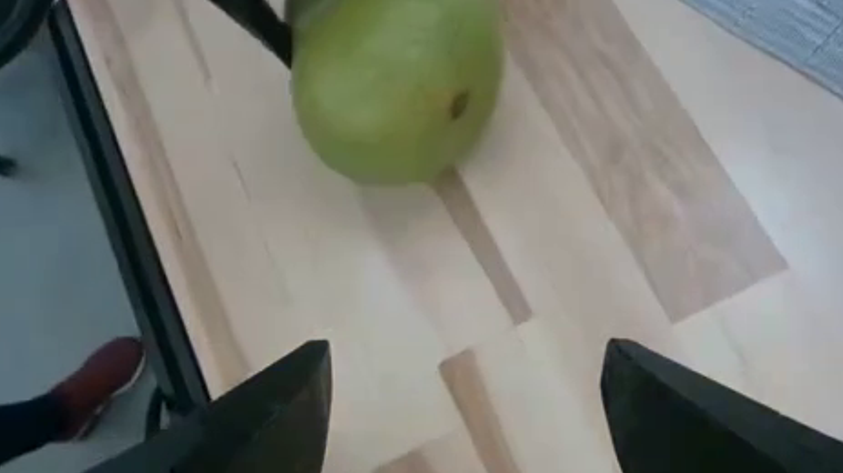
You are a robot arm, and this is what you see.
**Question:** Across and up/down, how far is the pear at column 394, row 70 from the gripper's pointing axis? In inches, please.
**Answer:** Go 0.6 in to the left and 1.9 in up.

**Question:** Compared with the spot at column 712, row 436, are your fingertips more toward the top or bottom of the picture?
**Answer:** The fingertips are closer to the top edge than the spot at column 712, row 436.

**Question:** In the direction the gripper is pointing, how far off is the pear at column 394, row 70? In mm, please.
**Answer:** Around 108 mm forward.

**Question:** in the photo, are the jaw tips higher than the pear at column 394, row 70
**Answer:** No.

